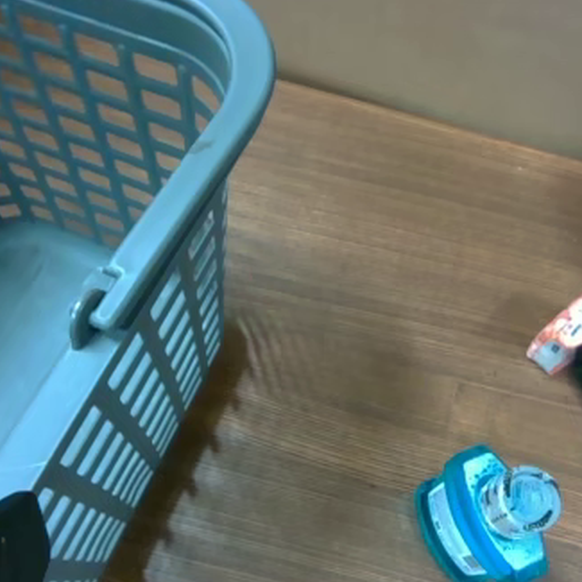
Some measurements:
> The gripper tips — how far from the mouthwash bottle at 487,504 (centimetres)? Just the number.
22.5
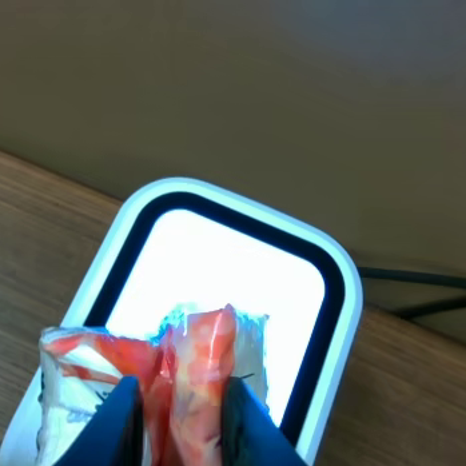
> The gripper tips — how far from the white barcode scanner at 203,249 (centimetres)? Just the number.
6.1
